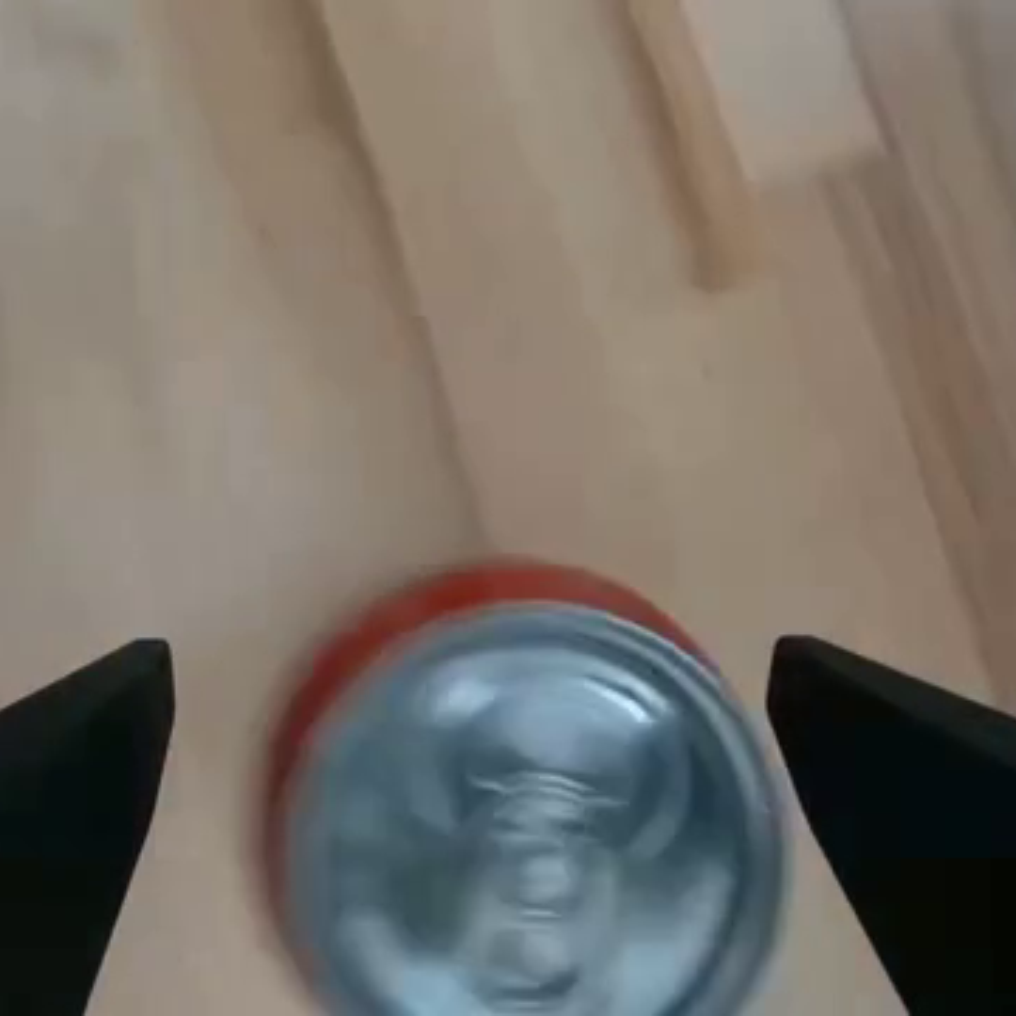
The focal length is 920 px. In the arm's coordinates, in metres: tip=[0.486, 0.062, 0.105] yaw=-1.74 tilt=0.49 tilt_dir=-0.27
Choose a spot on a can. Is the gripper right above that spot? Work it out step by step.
Can: pixel (526, 848)
Spot straight below the gripper: (427, 654)
Error right in the image ≈ 0.021 m
Error up in the image ≈ -0.040 m
Image right, in the arm's axes = (cos(yaw), sin(yaw)) = (cos(-1.74), sin(-1.74)) = (-0.168, -0.986)
Image up, in the arm's axes = (-sin(yaw), cos(yaw)) = (0.986, -0.168)
Move = error right × image right + error up × image up = 0.021 × (-0.168, -0.986) + (-0.040) × (0.986, -0.168) = (-0.043, -0.014) m
Target = tip + move = (0.486, 0.062) + (-0.043, -0.014) = (0.443, 0.048) m
Length of the move = √((-0.043)² + (-0.014)²) = 0.045 m
Lined up (within 0.02 m)? 0.045 ≥ 0.02, so no
